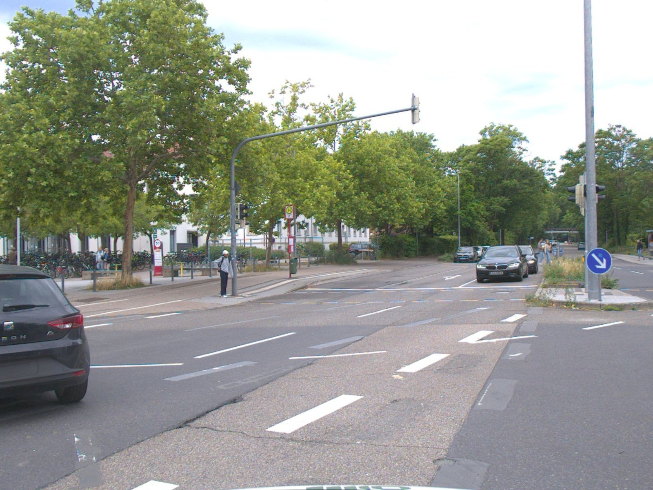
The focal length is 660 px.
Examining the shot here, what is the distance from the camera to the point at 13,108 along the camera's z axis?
23793 mm

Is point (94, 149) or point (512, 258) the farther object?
point (512, 258)

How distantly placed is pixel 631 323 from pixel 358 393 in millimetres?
7908

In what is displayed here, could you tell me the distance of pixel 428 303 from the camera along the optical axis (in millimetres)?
18722

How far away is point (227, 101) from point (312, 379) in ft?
54.9

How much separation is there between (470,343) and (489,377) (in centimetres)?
277

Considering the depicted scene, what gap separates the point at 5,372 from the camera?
5.69 m

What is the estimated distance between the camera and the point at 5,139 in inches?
920

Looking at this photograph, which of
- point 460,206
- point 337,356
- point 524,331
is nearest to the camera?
point 337,356

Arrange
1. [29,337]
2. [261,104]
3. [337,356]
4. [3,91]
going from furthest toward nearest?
1. [261,104]
2. [3,91]
3. [337,356]
4. [29,337]

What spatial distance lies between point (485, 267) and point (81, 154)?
1679cm

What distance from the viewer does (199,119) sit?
2505cm

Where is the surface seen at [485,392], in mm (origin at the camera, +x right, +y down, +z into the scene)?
(1684, 1490, 6995)

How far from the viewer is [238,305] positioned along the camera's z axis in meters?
21.8

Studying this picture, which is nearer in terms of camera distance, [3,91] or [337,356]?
[337,356]

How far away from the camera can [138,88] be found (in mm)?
22376

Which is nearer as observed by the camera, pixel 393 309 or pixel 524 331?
pixel 524 331

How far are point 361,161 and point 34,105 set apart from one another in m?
26.9

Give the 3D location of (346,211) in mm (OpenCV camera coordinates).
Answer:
(1450, -2291, 47103)

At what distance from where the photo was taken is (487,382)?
7484 millimetres

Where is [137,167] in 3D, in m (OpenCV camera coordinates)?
(-7.71, -3.03, 26.82)

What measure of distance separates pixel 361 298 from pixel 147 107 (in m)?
9.37

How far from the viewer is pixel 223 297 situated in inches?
932
